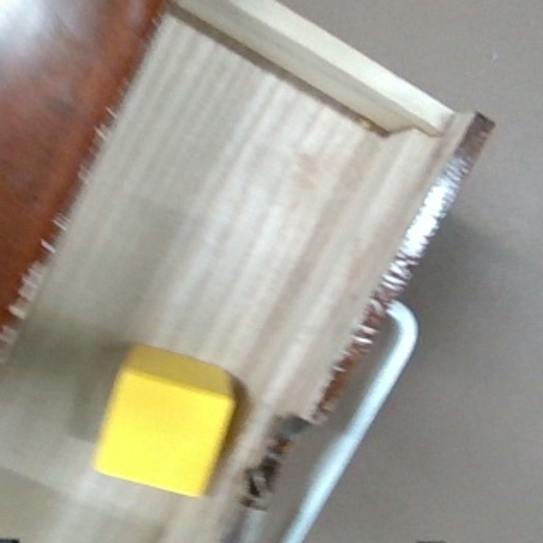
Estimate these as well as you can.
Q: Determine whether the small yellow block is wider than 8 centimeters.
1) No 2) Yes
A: 1)
